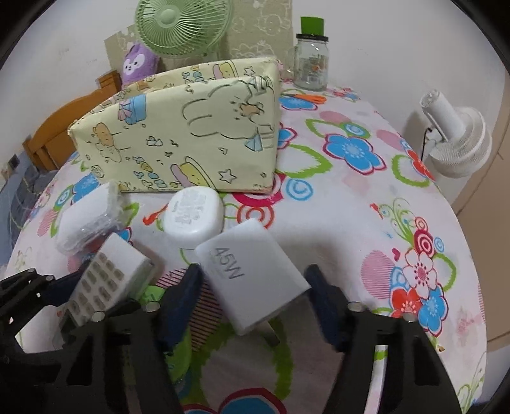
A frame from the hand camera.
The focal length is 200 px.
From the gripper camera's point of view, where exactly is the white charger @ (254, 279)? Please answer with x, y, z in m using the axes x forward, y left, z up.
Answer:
(0.098, 0.000, -0.032)
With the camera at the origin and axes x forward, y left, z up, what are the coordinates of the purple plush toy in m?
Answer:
(0.348, 0.319, 0.407)
